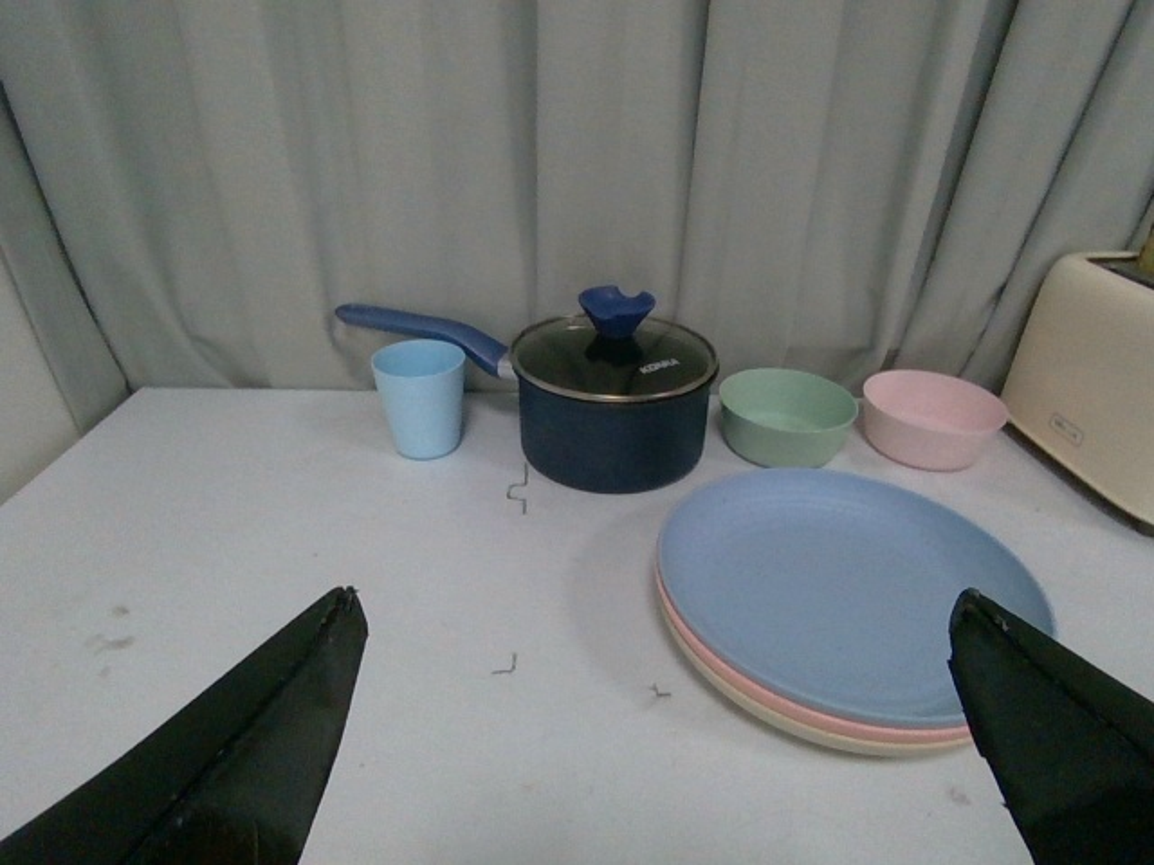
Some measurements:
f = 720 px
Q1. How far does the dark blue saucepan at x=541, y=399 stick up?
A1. 13.5 centimetres

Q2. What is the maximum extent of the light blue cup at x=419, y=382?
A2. 10.3 centimetres

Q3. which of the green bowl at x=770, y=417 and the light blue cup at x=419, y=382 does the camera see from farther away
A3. The green bowl

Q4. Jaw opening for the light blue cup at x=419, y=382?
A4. 6.4 centimetres

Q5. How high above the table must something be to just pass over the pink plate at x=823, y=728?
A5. 3.0 centimetres

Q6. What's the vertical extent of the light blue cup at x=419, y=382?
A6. 8.6 centimetres

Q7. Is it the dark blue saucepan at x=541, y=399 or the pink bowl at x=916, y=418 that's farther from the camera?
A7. The pink bowl

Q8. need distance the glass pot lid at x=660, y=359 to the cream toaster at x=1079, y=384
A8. 35.1 centimetres

